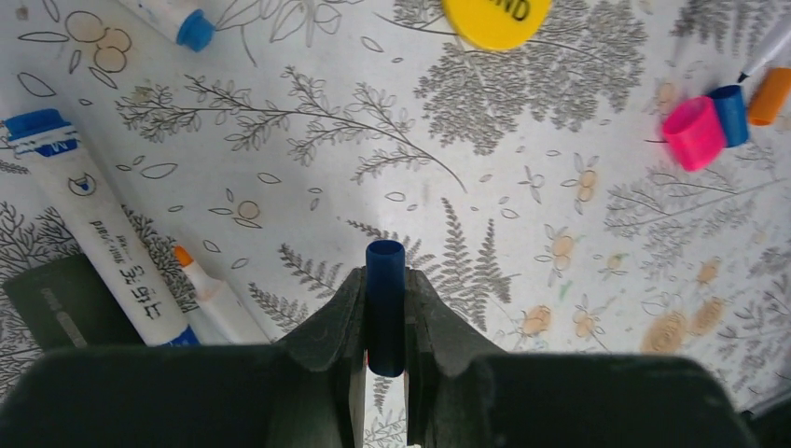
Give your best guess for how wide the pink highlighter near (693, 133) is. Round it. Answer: Close to 3 centimetres.
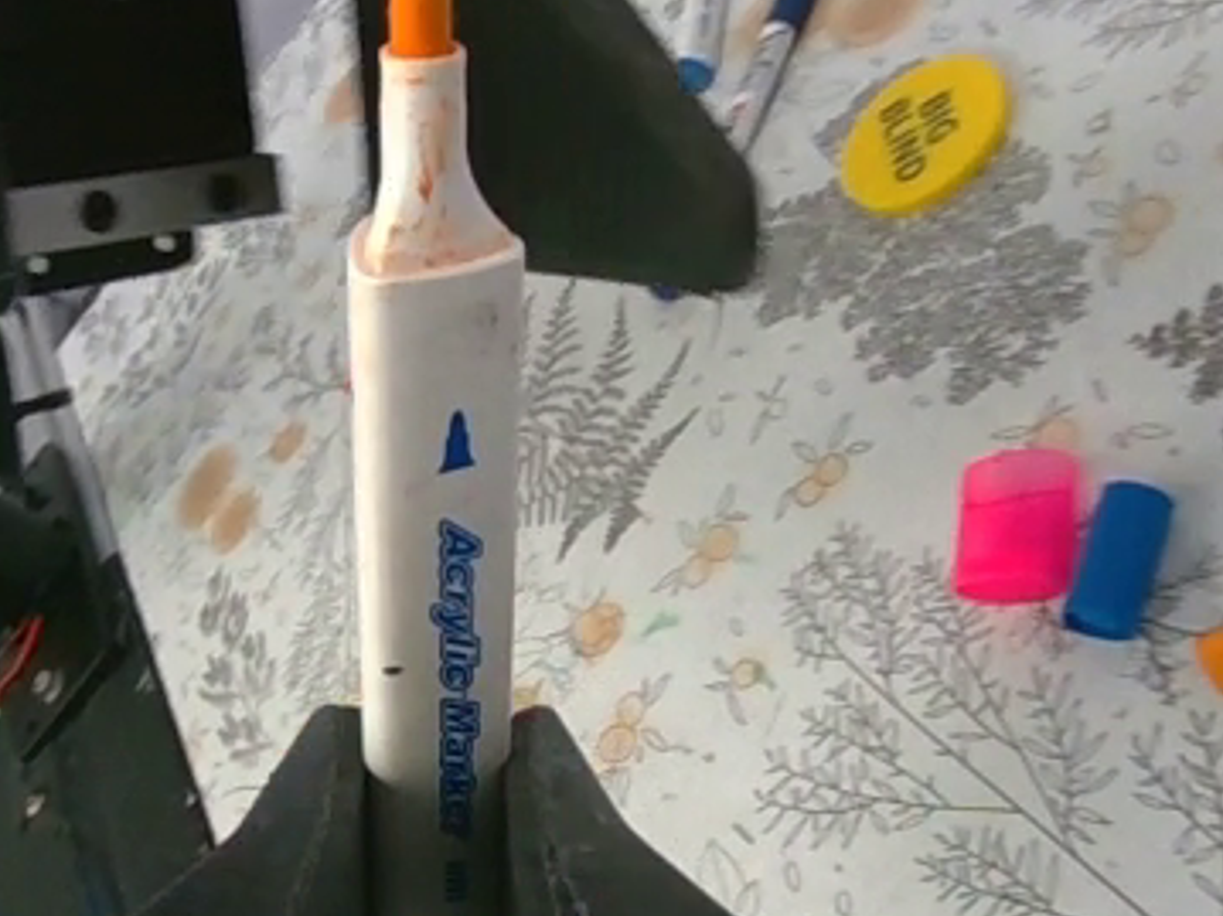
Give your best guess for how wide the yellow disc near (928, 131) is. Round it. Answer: Close to 5 centimetres.
